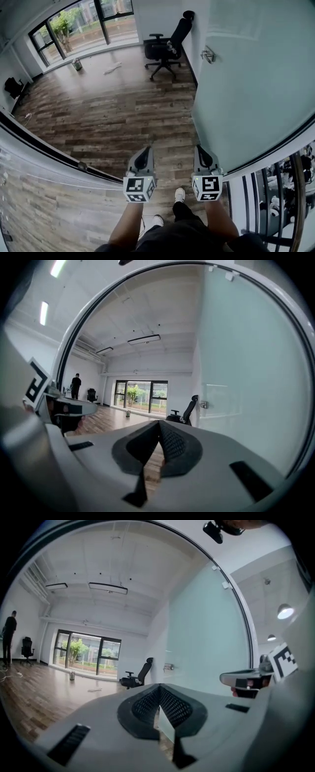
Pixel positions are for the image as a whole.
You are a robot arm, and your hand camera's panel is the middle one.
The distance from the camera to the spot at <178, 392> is 3.14m.
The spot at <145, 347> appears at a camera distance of 3.47m.
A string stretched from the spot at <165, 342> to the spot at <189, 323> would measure 1.29m.
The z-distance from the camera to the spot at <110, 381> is 4.55m.
